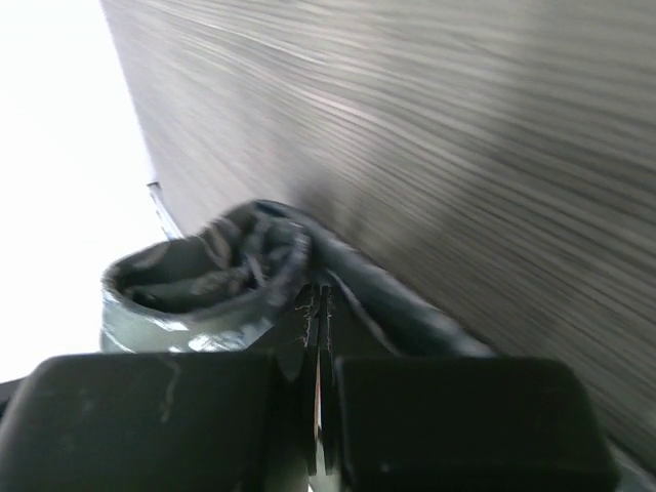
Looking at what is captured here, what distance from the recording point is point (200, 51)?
18.8 centimetres

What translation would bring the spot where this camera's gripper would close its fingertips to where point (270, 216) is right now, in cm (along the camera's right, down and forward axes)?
(-1.9, -2.9, 0.2)

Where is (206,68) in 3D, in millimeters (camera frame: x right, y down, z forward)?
(-58, -84, 190)

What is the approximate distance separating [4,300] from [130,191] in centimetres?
21.0

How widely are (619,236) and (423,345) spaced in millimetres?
61

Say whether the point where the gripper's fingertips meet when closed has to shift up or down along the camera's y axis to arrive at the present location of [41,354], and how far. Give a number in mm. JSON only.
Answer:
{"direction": "down", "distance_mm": 139}

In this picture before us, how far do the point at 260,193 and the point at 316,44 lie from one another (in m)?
0.092

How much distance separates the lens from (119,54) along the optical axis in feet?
1.195

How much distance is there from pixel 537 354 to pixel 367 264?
0.055 m

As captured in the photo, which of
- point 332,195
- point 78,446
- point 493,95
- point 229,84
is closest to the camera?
point 78,446

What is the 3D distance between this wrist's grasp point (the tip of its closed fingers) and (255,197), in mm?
73

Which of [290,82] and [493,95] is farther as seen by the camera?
[290,82]

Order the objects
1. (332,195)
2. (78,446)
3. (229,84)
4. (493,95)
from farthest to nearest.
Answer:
(229,84), (332,195), (493,95), (78,446)

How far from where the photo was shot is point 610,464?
0.030m

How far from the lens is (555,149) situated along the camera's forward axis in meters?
0.066

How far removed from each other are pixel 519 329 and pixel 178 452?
0.257ft

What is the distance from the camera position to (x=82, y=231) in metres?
0.526

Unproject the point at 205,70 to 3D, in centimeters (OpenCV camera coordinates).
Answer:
(-6.0, -8.4, 19.2)

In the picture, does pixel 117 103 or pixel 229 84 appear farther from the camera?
pixel 117 103

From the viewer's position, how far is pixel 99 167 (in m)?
0.495

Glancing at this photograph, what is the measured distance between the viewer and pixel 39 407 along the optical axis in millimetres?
32

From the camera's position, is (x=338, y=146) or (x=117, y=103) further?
(x=117, y=103)

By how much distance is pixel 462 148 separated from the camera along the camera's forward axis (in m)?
0.082

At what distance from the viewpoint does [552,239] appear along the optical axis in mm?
72

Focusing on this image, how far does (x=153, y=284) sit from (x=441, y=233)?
83mm

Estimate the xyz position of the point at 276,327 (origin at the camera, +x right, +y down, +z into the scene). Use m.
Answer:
(-0.013, 0.020, 0.100)

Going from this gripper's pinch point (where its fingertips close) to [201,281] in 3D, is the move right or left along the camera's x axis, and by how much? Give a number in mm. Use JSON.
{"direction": "left", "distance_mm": 37}
